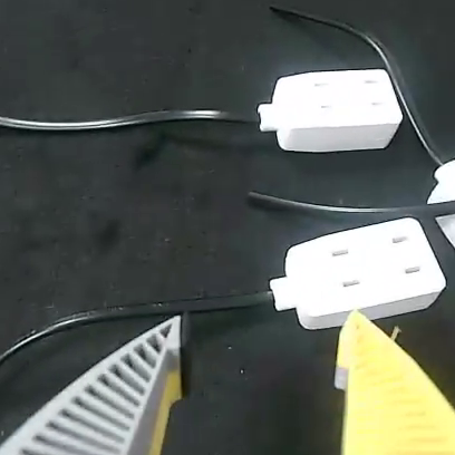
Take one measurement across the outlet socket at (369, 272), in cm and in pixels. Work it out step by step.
Physical span ≈ 5.7 cm
Edge pixels: (274, 294), (436, 258)
Span in the image = √((436 − 274)² + (294 − 258)²) = 166 px
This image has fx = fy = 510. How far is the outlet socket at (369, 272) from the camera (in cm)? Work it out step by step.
Distance = focal length × physical span / span in the image = 510 × 5.7 / 166 = 17.5 cm
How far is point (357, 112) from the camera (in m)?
0.209
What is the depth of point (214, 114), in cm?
22.7
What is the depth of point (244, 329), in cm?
18.7
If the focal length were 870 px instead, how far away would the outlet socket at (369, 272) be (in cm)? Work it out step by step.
Distance = focal length × physical span / span in the image = 870 × 5.7 / 166 = 29.9 cm
